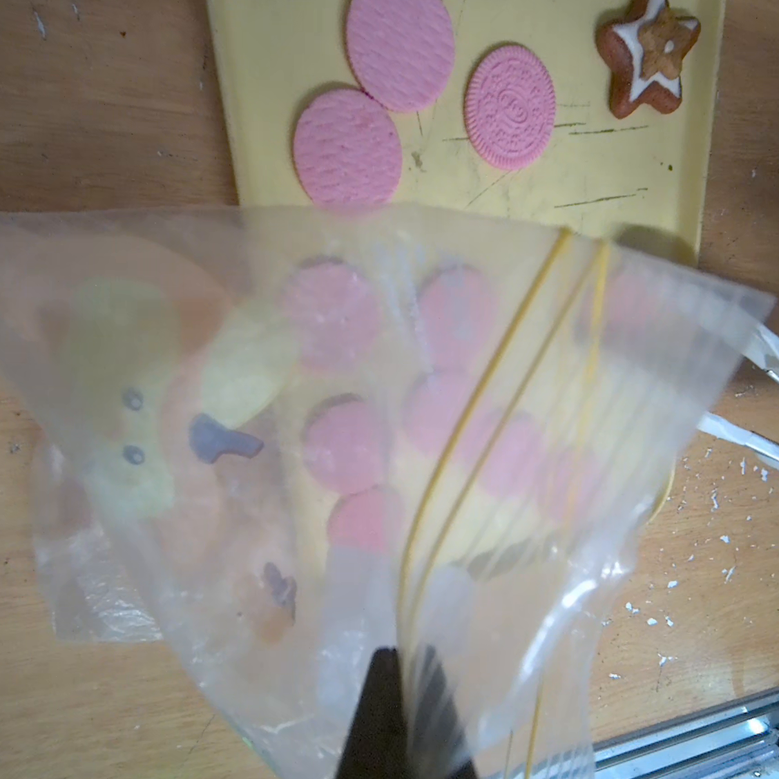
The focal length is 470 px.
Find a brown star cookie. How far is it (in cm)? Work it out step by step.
Location: (645, 44)
Edges: (601, 56), (692, 47)
Size in pixels = sqrt((692 - 601)^2 + (56 - 47)^2) = 91 px
Physical size: about 4.3 cm
Distance = focal length * physical size / size in pixels = 470 * 4.3 / 91 = 22.2 cm
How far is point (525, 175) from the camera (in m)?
0.22
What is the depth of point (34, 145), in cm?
15.6
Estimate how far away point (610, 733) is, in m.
0.35
